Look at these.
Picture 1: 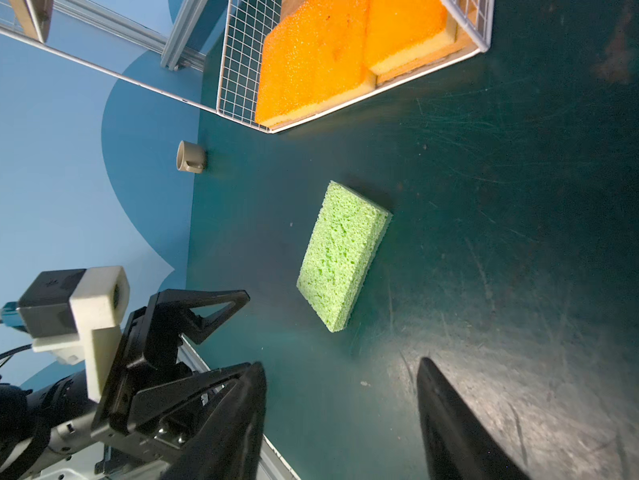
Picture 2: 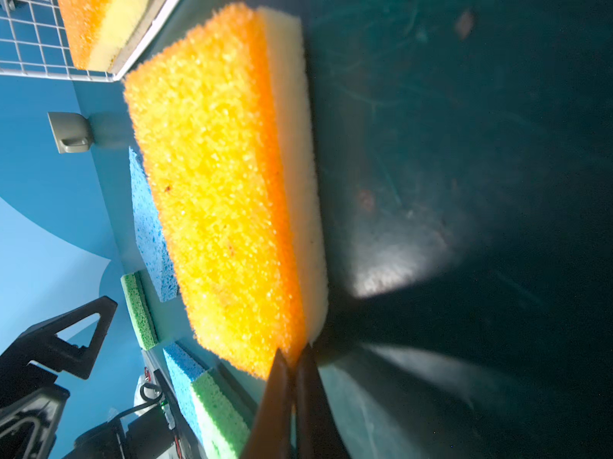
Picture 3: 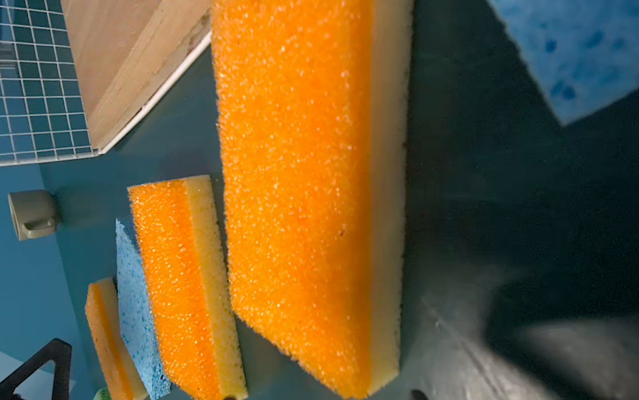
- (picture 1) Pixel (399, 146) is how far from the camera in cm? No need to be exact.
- Around 22 cm.
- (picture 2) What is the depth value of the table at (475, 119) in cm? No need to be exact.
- Roughly 5 cm.
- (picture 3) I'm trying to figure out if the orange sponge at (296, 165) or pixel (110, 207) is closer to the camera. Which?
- The orange sponge at (296, 165) is closer.
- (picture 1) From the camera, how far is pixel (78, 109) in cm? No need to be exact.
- It's 64 cm away.
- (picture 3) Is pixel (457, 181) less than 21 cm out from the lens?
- yes
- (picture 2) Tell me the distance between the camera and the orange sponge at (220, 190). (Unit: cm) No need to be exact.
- Depth: 8 cm.
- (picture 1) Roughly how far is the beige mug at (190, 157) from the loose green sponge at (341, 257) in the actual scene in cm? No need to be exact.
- 53 cm or so.
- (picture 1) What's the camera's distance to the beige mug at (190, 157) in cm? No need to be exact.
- That's 63 cm.
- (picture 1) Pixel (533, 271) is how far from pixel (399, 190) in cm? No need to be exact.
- Best guess: 11 cm.
